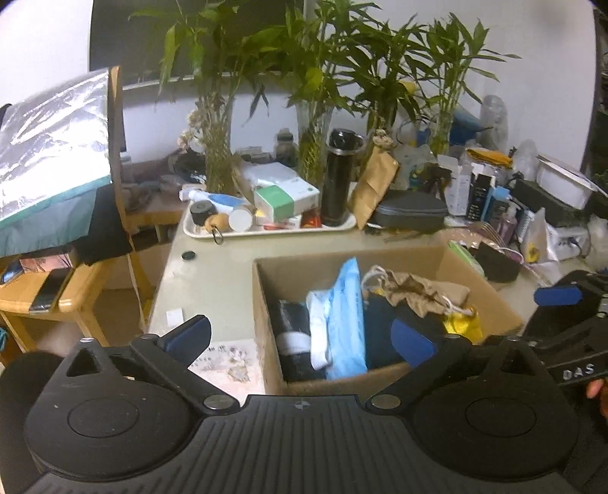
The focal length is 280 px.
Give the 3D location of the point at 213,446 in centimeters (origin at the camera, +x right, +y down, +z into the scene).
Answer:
(-1.8, 3.9, 4.5)

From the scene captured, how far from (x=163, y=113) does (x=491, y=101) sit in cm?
166.3

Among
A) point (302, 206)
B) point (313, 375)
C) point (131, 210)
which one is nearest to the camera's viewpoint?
point (313, 375)

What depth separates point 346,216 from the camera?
73.8cm

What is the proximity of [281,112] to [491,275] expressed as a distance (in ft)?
3.426

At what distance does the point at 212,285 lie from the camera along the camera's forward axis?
505 millimetres

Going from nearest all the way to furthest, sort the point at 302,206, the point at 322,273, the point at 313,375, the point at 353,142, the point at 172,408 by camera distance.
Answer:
the point at 172,408 → the point at 313,375 → the point at 322,273 → the point at 353,142 → the point at 302,206

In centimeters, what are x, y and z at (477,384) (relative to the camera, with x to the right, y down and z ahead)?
(4.8, 3.6, 5.9)

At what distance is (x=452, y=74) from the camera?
0.687m

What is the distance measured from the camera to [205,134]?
2.171ft

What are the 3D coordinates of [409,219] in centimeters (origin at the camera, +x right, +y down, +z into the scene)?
(26.9, -8.4, 66.0)

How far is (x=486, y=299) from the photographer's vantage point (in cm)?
28.1

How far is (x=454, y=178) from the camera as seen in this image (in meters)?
0.744

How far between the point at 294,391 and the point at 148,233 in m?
1.037

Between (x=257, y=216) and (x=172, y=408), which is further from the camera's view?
(x=257, y=216)

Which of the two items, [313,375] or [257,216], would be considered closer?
[313,375]

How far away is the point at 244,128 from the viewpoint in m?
1.161

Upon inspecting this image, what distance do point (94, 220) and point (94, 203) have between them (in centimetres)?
7.8

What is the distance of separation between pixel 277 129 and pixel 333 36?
669 millimetres

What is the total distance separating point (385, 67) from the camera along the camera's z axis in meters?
0.732

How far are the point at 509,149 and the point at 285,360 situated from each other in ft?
5.375

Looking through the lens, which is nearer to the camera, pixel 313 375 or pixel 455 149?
pixel 313 375

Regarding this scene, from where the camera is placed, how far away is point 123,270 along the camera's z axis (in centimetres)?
99.6
